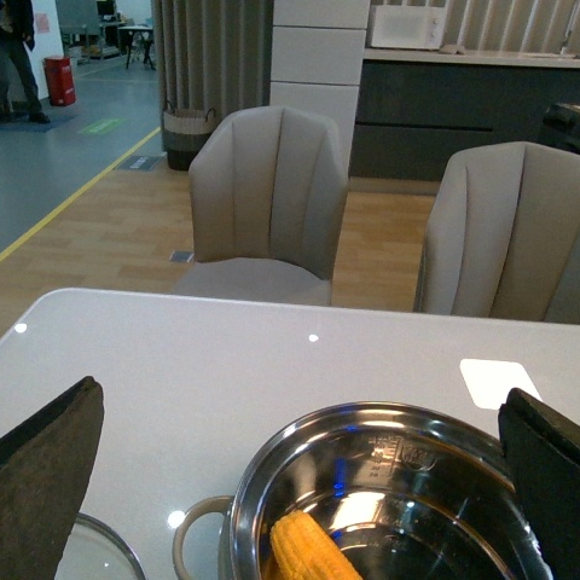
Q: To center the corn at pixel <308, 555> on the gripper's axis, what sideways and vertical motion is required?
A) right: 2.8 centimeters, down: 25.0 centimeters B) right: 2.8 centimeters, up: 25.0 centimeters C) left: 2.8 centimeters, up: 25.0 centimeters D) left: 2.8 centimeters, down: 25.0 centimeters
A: A)
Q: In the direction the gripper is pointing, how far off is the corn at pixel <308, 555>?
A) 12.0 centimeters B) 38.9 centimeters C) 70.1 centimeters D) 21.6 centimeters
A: A)
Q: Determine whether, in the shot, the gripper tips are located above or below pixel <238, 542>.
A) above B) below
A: A)
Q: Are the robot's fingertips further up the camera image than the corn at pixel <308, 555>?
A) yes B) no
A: A)
